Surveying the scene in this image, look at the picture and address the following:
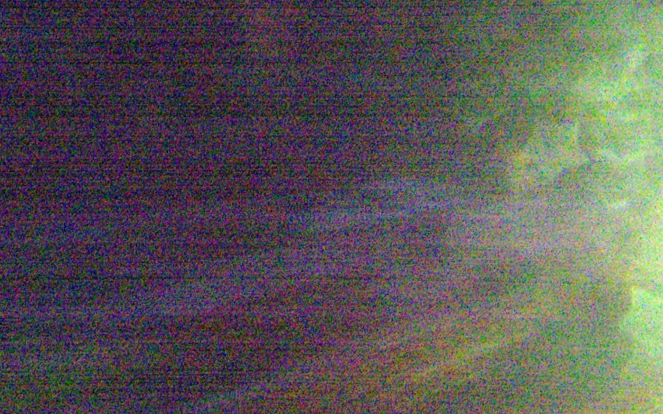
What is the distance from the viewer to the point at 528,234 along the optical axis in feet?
25.1

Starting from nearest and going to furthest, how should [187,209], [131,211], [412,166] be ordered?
[131,211] → [187,209] → [412,166]

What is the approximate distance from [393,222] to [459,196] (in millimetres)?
1656

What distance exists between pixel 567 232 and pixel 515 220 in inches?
20.3

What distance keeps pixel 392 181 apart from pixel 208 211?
309 cm

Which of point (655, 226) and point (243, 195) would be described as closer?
point (243, 195)

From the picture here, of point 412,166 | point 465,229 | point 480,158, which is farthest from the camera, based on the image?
point 480,158

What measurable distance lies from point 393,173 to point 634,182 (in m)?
2.90

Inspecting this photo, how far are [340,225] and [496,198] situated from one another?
2.40 m

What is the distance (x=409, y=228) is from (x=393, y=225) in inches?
6.4

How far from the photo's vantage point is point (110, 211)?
637 cm

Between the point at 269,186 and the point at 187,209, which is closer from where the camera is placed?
the point at 187,209

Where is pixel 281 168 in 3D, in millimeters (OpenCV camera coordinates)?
(-564, -410, 8349)

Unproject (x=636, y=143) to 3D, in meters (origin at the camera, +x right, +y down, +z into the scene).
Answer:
(5.39, -1.16, 14.53)

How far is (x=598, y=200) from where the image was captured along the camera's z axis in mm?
8869

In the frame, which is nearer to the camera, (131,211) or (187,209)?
(131,211)

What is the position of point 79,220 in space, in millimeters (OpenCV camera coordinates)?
(-1957, 123, 5649)

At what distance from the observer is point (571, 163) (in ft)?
36.0

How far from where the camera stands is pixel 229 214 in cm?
695

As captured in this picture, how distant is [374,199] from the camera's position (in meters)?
8.44

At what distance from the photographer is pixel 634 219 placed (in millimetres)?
8137

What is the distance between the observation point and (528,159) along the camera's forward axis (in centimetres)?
1161

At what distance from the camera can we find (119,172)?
26.9 feet
